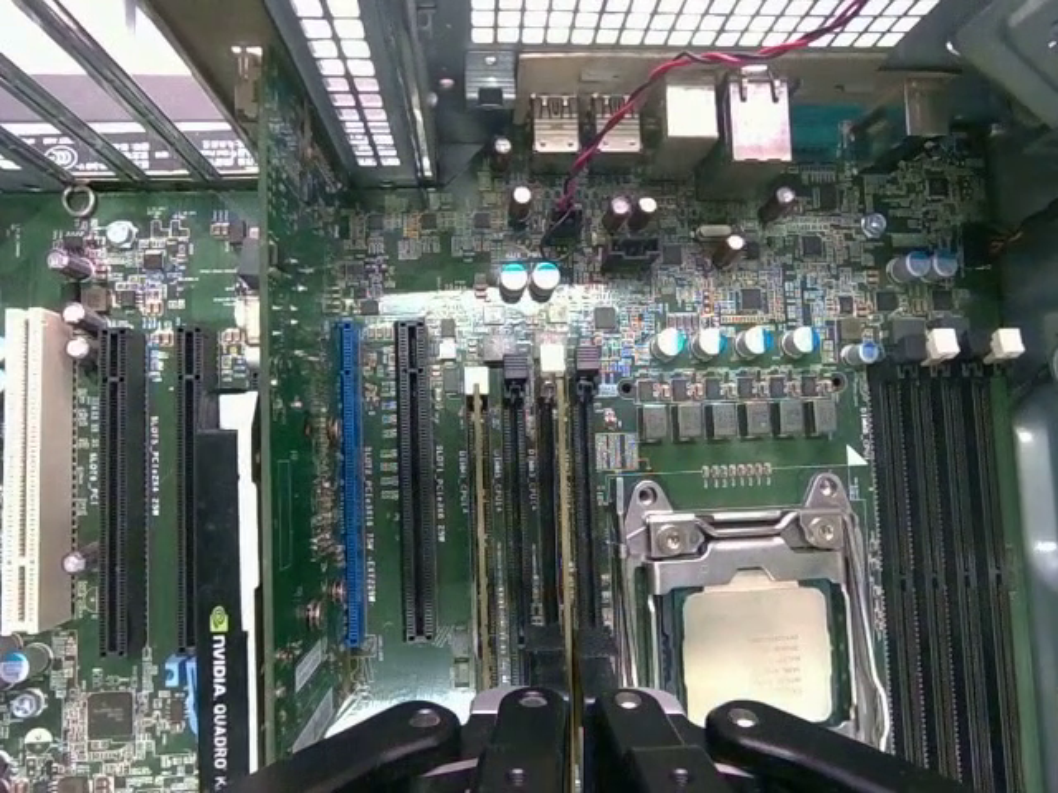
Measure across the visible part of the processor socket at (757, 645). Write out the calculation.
Physical span ≈ 4.3 cm
Endpoints: (684, 648), (831, 644)
Apparent span = √((831 − 684)² + (648 − 644)²) = 147 px
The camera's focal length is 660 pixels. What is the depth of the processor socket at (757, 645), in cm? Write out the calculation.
Distance from the camera = focal length × physical span / apparent span = 660 × 4.3 / 147 = 19.3 cm
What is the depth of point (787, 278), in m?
0.203
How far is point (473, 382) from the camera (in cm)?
17.5
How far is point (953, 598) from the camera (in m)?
0.198
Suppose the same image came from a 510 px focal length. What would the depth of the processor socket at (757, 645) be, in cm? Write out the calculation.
Distance from the camera = focal length × physical span / apparent span = 510 × 4.3 / 147 = 14.9 cm
